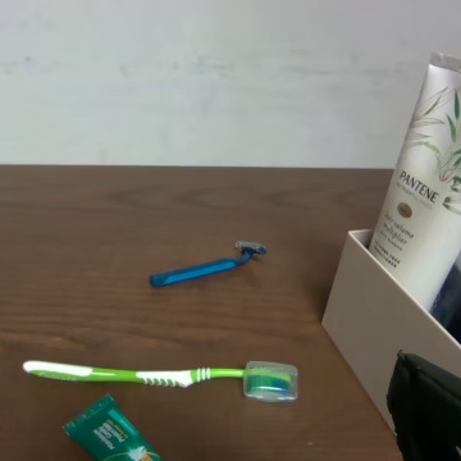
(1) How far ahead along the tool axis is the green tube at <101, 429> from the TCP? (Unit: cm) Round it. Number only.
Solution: 10
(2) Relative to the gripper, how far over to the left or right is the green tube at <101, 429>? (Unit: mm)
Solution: left by 49
